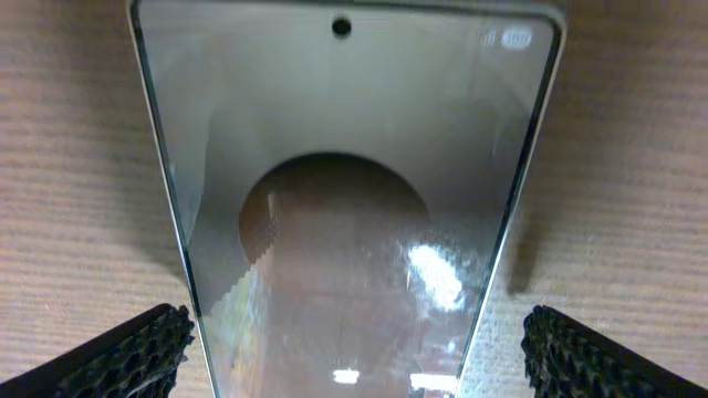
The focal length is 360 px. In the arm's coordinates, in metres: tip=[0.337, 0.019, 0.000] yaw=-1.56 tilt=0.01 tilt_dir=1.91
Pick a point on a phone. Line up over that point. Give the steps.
Phone: at (347, 111)
Going straight down, the gripper lands at: (353, 310)
Gap right in the image ≈ -0.001 m
Gap up in the image ≈ 0.056 m
Image right, in the arm's axes = (cos(yaw), sin(yaw)) = (cos(-1.56), sin(-1.56)) = (0.011, -1.000)
Image up, in the arm's axes = (-sin(yaw), cos(yaw)) = (1.000, 0.011)
Move = gap right · image right + gap up · image up = -0.001 · (0.011, -1.000) + 0.056 · (1.000, 0.011) = (0.056, 0.002) m
Goal = tip + move = (0.337, 0.019) + (0.056, 0.002) = (0.393, 0.021) m
Length of the move = √(0.056² + 0.002²) = 0.056 m
Lined up already (within 0.02 m)? 0.056 ≥ 0.02, so no
